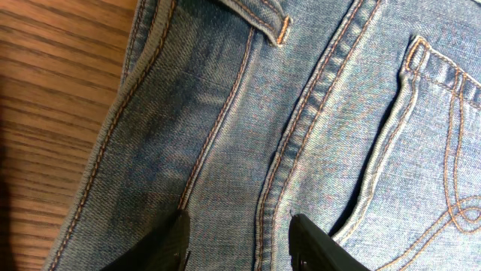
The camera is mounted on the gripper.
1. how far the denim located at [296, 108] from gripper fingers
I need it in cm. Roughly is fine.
Distance is 6 cm.
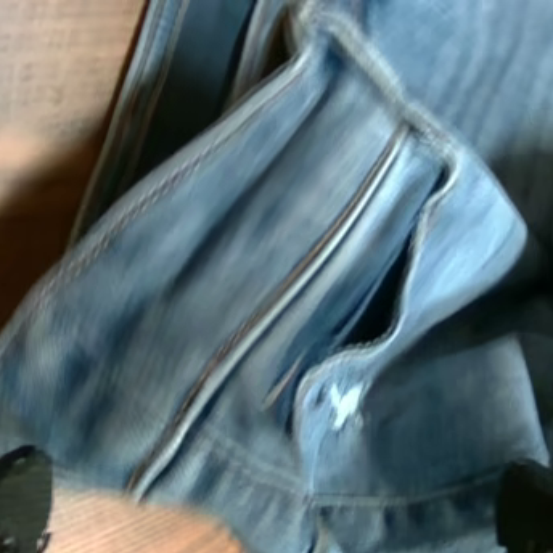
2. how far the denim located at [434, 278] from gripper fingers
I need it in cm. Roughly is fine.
Distance is 9 cm.
